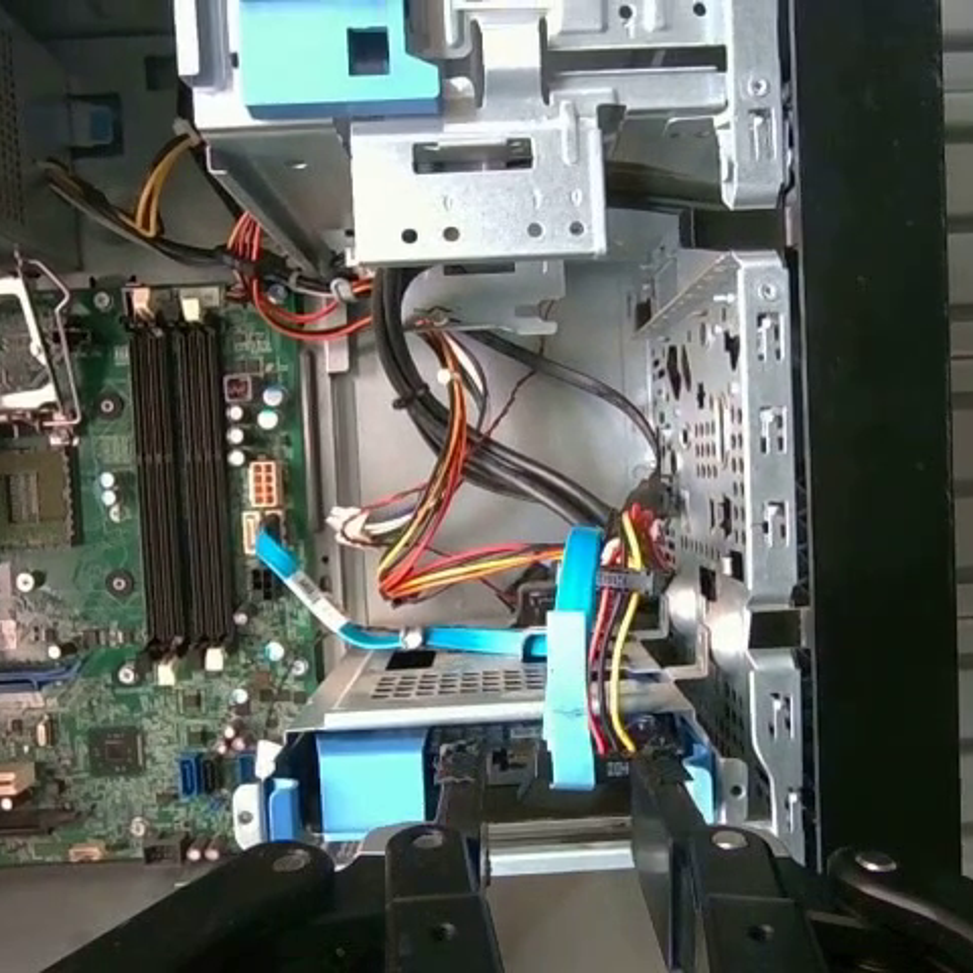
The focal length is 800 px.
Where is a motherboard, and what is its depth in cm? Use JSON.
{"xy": [51, 528], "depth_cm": 33.7}
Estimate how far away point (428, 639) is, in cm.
28.4
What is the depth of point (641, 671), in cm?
25.0
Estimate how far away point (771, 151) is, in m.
0.19
